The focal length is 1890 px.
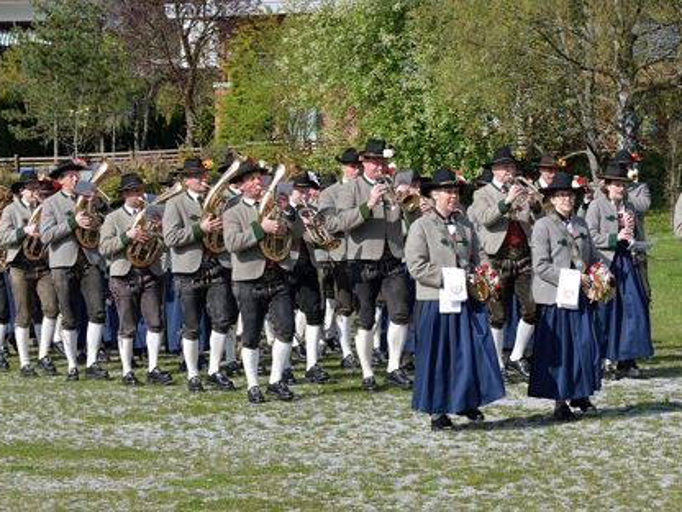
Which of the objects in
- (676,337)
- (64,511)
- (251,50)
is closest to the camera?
(64,511)

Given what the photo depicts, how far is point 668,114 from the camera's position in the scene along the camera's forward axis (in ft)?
171

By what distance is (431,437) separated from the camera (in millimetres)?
13828

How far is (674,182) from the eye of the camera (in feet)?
159

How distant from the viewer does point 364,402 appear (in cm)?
1607

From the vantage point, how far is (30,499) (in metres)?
11.8

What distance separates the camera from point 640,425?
554 inches

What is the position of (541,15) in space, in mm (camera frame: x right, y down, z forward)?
(4165, -4985, 39041)

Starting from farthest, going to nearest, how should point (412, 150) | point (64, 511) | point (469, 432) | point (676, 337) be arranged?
point (412, 150), point (676, 337), point (469, 432), point (64, 511)

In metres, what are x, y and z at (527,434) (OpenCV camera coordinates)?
(1.37, 1.31, 13.83)

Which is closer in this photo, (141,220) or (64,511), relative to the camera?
(64,511)

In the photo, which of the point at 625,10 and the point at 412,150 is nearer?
the point at 625,10

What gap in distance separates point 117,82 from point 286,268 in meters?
51.9

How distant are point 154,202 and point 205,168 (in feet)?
2.82

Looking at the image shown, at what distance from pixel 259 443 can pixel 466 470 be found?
6.67 ft

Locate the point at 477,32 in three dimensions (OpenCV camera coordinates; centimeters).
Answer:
(287, -469, 3951)

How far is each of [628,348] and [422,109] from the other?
35321 mm

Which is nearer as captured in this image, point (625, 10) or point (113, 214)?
point (113, 214)

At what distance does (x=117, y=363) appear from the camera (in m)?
21.0

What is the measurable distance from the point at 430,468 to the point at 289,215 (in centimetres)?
503

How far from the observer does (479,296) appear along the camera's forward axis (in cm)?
1422

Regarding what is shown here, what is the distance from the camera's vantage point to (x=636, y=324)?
1738 cm

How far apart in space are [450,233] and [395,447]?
2110 mm
